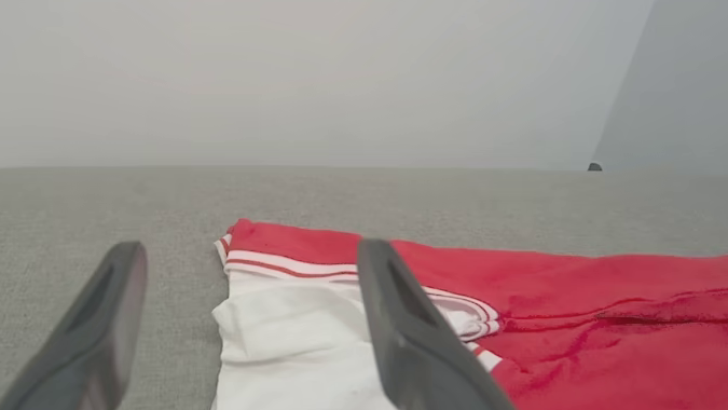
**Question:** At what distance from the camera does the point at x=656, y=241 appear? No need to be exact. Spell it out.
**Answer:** forty-six centimetres

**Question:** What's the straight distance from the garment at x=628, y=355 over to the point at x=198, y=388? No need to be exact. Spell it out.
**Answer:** twenty-three centimetres

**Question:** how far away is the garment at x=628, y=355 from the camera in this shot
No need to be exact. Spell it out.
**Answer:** thirty-two centimetres

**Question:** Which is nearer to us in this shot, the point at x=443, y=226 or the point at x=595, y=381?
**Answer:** the point at x=595, y=381

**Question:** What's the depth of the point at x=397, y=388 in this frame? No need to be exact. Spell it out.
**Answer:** eight centimetres

